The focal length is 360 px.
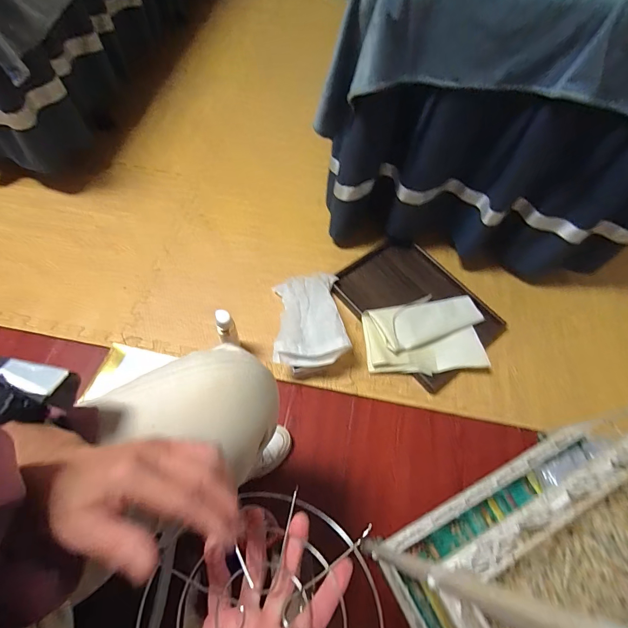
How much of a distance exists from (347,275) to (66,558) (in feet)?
2.71

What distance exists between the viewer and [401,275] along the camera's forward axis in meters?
0.98

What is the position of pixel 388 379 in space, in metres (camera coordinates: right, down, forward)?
(0.180, 0.160, 0.874)

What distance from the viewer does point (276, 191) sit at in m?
1.16

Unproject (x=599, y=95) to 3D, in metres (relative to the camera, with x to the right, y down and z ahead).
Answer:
(0.491, -0.377, 0.638)

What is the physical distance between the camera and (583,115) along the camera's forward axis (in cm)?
67.4

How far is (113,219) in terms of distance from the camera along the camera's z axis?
3.395ft

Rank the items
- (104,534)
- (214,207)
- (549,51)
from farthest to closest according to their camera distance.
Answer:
1. (214,207)
2. (549,51)
3. (104,534)

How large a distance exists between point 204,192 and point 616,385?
4.030ft

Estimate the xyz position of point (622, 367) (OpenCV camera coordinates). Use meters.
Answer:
(0.777, 0.135, 0.921)

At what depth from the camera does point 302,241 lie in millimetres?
1049

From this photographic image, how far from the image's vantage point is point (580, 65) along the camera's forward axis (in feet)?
1.99

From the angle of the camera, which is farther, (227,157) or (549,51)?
(227,157)

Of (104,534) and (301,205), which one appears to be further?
(301,205)

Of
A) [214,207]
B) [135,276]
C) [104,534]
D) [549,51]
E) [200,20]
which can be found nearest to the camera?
[104,534]

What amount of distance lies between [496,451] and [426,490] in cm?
18.8

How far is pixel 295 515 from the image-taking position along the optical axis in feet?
1.00

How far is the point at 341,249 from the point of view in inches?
41.03

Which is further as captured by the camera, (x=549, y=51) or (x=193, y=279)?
(x=193, y=279)

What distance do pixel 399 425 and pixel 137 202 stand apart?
95.5 centimetres

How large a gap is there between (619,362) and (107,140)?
1580 mm

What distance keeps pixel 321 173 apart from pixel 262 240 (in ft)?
1.08

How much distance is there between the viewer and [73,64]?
971 millimetres
